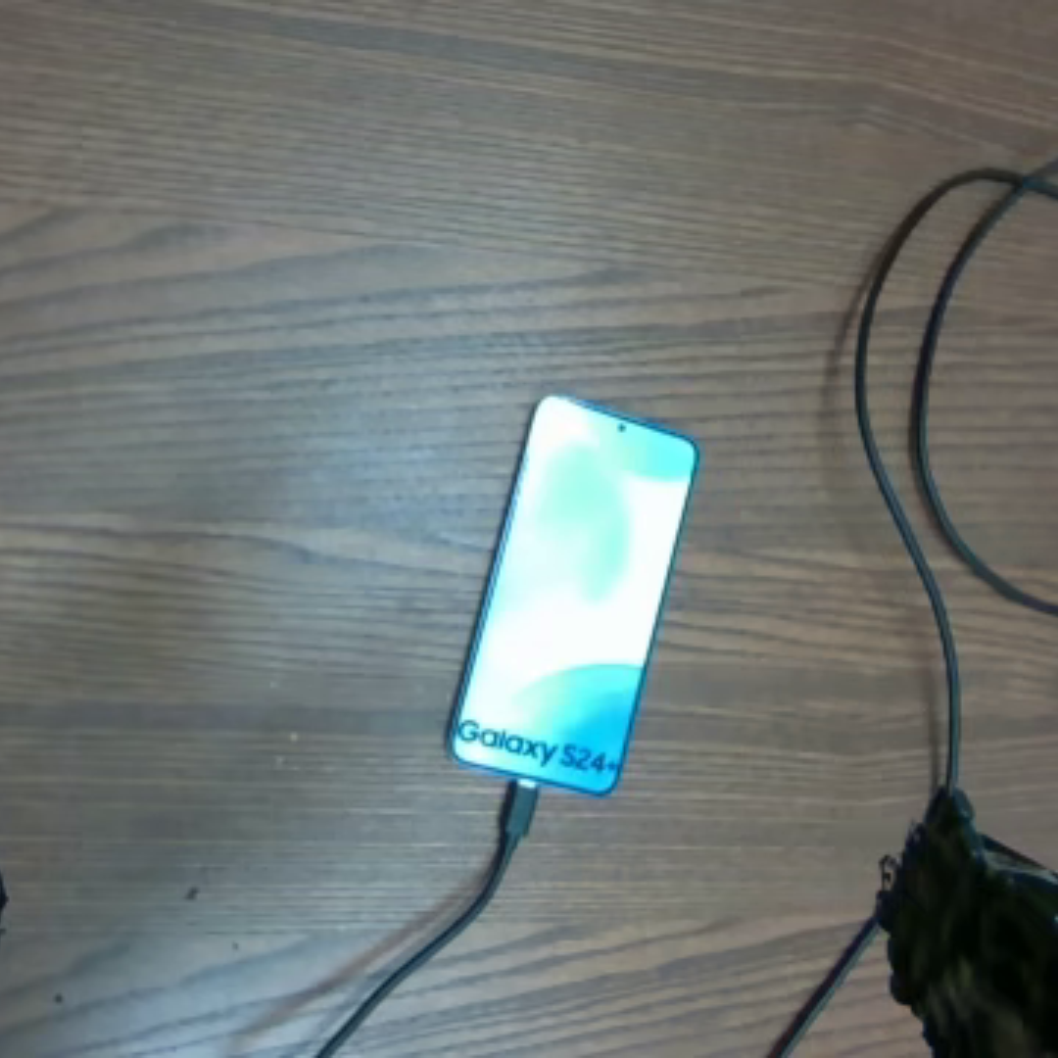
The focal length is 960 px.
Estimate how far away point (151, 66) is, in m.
0.381
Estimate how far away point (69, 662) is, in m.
0.368
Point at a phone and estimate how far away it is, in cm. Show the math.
Position in the image: (577, 595)
Endpoints: (526, 783), (619, 419)
Size in pixels = √((619 - 526)² + (783 - 419)²) = 376 px
Actual size ≈ 15.8 cm
Distance = focal length × actual size / size in pixels = 960 × 15.8 / 376 = 40.3 cm
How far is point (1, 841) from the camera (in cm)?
36.2
